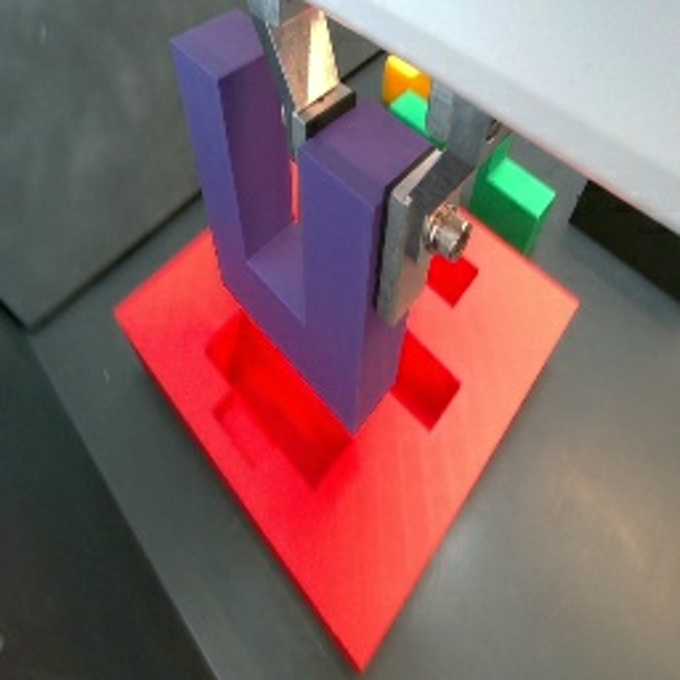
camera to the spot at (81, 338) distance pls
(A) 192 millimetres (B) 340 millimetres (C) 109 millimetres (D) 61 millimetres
B
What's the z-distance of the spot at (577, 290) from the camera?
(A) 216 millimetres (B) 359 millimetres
B
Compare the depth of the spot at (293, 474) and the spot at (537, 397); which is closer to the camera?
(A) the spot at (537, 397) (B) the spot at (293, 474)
B
